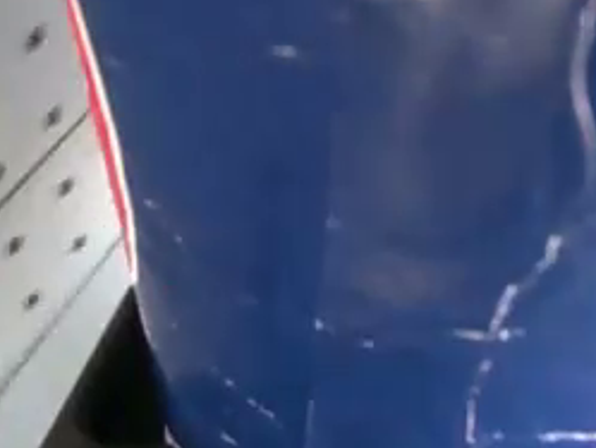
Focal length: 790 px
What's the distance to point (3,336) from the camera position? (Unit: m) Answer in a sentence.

Point (3,336) sits 0.218 metres from the camera.

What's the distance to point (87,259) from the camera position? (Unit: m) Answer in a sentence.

Point (87,259) sits 0.251 metres from the camera.

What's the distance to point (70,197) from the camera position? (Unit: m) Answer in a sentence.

Point (70,197) sits 0.229 metres from the camera.

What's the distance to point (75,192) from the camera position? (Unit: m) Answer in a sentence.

Point (75,192) sits 0.230 metres from the camera.

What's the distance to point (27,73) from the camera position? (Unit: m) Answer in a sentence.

Point (27,73) sits 0.190 metres from the camera.

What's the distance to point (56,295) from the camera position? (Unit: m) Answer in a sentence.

Point (56,295) sits 0.238 metres from the camera.

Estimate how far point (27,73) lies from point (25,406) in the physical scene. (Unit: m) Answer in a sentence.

The segment joining point (25,406) and point (27,73) has a length of 0.099 metres.

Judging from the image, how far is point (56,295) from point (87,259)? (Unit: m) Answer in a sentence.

The estimated distance from point (87,259) to point (56,295) is 0.018 metres.

